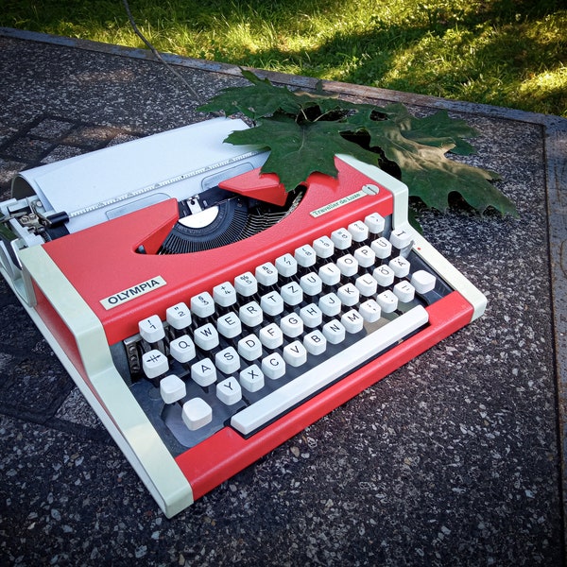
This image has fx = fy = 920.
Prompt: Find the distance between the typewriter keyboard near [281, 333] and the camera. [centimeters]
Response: 63.0 cm.

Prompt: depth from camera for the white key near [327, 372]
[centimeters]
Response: 63.6 cm.

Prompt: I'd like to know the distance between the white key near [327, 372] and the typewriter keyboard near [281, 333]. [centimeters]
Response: 4.3 cm.

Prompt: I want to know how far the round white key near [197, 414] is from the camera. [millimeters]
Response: 593 mm.

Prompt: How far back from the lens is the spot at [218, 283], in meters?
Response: 0.637 m.

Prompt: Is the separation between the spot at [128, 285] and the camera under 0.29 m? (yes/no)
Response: No.

